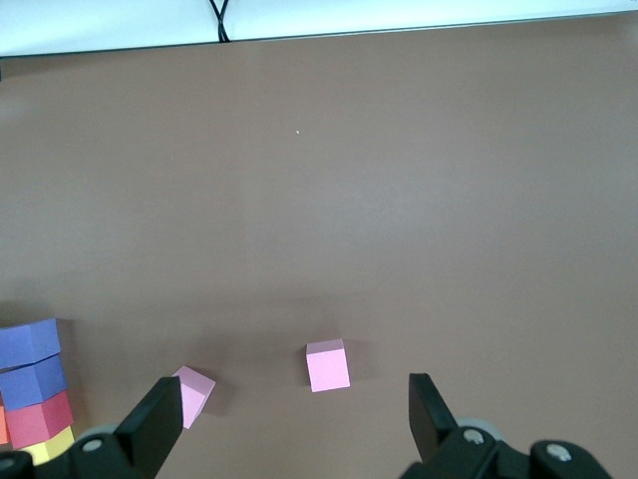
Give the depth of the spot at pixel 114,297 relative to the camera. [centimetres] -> 66.3
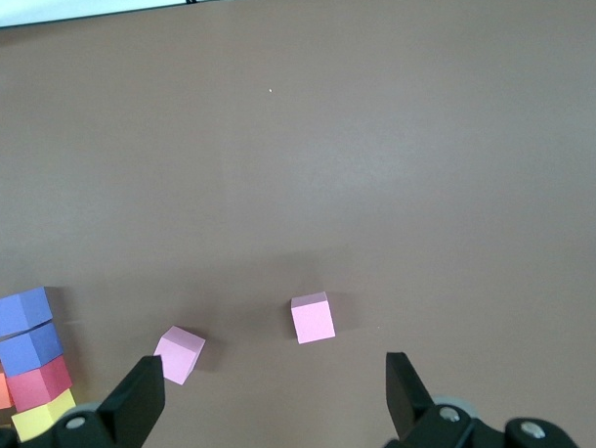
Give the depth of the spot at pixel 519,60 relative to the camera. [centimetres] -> 63.4
